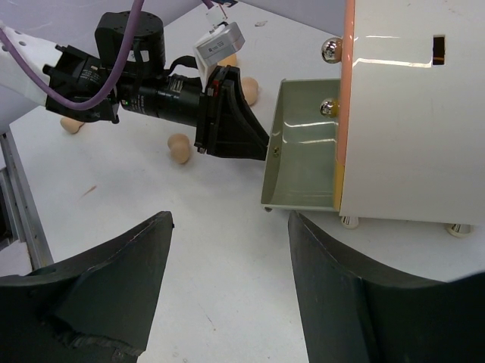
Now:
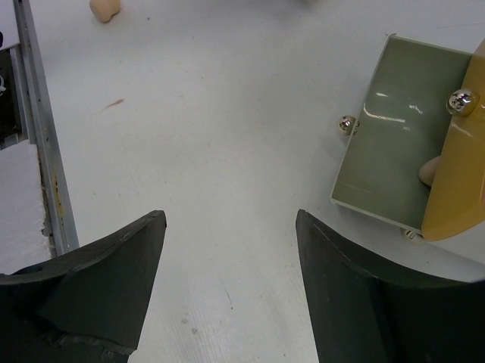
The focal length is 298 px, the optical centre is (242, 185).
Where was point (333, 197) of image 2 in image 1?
[262, 202]
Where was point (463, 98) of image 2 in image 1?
[327, 105]
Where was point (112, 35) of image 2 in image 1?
[81, 140]
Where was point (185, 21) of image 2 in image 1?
[138, 115]
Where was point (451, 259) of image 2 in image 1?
[386, 232]
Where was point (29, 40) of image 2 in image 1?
[14, 163]
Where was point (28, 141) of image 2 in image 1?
[18, 240]
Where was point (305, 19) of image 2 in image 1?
hidden
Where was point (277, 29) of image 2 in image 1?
hidden
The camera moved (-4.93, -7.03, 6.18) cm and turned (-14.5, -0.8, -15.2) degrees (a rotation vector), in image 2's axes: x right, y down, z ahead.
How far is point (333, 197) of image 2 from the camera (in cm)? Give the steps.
In image 1: (262, 202)
Lens distortion: small
Without the rotation = (262, 202) rotated by (14.5, 0.8, 15.2) degrees = (271, 132)
Shift in y = 132 - 197 = -65 px
Pixels from centre = 132 - 185 = -53 px
Depth = (focal length · move down - pixels from centre · move ahead) / shift = (298 · (-7.03) - (-53) · 6.18) / (-65) = (-2094.94 - (-327.54)) / (-65) = -1767.4 / (-65) = 27.2 cm
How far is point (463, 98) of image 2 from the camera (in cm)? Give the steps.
In image 1: (327, 105)
Lens distortion: small
Without the rotation = (327, 105) rotated by (14.5, 0.8, 15.2) degrees = (371, 46)
Shift in x = 371 - 463 = -92 px
Pixels from centre = 371 - 242 = 129 px
Depth = (focal length · move right - pixels from centre · move ahead) / shift = (298 · (-4.93) - 129 · 6.18) / (-92) = (-1469.14 - 797.22) / (-92) = -2266.36 / (-92) = 24.6 cm
